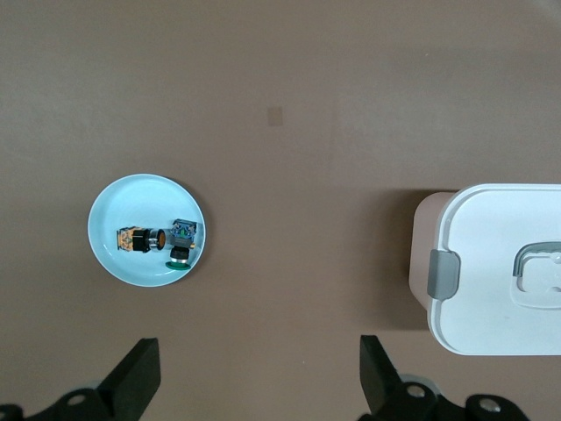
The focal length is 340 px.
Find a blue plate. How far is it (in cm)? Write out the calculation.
Location: (146, 201)
Endpoints: (88, 230), (205, 230)
Apparent size = 205 - 88 = 117 px
Physical size ≈ 18.4 cm
Distance = focal length × physical size / apparent size = 340 × 18.4 / 117 = 53.5 cm
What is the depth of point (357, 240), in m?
0.58
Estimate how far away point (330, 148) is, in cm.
55.2
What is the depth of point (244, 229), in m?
0.56
